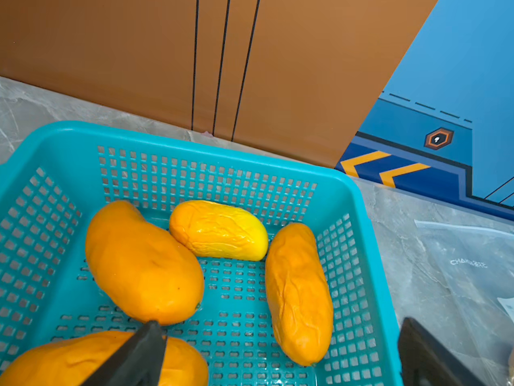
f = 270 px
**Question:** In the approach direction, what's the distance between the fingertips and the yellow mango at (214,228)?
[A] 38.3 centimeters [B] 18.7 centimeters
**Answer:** [B]

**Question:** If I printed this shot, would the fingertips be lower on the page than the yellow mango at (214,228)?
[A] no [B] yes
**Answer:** [B]

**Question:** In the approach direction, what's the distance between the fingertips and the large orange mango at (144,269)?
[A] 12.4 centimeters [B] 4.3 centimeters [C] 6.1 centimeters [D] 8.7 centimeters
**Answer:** [A]

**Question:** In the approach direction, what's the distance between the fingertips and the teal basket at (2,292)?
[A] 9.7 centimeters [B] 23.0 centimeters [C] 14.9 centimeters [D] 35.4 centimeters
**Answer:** [A]

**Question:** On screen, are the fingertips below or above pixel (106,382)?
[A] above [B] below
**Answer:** [A]

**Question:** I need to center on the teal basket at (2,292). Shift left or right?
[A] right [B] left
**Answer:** [B]

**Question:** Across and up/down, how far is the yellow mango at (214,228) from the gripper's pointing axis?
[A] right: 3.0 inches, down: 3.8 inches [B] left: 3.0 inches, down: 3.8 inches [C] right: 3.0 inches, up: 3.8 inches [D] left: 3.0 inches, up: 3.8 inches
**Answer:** [B]

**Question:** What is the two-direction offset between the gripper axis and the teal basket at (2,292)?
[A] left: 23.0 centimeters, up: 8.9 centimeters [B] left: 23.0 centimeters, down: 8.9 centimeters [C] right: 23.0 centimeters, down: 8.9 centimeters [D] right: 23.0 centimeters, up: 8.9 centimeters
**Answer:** [B]

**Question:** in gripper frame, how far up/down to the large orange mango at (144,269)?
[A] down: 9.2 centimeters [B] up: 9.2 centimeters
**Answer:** [A]

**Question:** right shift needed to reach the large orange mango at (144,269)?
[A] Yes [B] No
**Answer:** [B]

